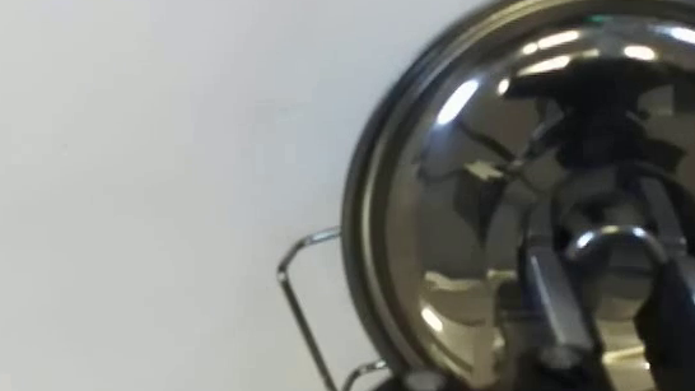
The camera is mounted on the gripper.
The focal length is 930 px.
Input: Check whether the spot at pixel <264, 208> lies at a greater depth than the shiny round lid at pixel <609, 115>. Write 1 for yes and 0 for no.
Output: 1
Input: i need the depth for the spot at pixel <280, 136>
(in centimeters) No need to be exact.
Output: About 22 centimeters.
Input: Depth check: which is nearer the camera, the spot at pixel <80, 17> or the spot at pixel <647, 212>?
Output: The spot at pixel <647, 212>.
